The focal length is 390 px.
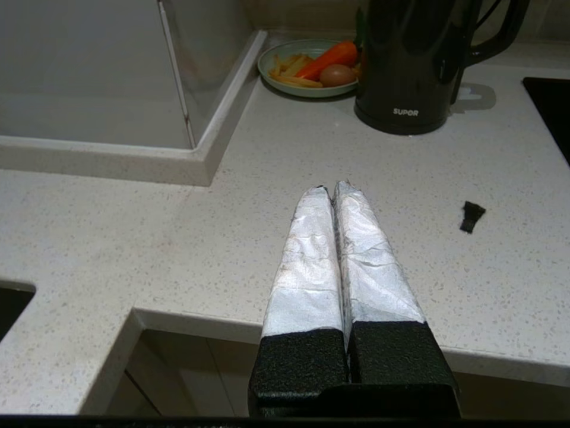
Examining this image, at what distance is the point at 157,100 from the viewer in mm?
426

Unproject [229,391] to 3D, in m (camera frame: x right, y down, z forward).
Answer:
(-0.078, 0.247, 0.538)

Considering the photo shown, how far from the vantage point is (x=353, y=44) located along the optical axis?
2.195ft

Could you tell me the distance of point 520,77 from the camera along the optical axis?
26.63 inches

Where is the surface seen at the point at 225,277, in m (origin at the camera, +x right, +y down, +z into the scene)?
(-0.060, 0.063, 0.389)

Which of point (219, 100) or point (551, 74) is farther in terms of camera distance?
point (551, 74)

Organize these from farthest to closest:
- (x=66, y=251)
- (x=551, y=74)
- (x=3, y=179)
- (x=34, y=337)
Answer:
(x=551, y=74) → (x=3, y=179) → (x=66, y=251) → (x=34, y=337)

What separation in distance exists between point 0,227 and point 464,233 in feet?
1.703

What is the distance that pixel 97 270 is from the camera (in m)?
0.399

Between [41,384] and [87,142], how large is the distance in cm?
28.4

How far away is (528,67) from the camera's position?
69.8 centimetres

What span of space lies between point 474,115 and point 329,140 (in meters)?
0.239

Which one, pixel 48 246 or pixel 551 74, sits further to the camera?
pixel 551 74

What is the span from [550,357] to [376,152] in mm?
312

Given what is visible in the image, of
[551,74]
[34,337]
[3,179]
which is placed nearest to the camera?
[34,337]

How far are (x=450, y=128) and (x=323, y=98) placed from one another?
0.673 ft

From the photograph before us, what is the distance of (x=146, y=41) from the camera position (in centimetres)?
38.1

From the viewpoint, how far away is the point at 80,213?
45.9 cm

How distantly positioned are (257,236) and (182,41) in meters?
0.217

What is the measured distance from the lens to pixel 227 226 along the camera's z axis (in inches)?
17.30

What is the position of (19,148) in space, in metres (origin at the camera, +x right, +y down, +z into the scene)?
(-0.331, -0.082, 0.492)

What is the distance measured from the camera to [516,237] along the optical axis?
417 millimetres

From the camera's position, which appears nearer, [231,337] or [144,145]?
[231,337]
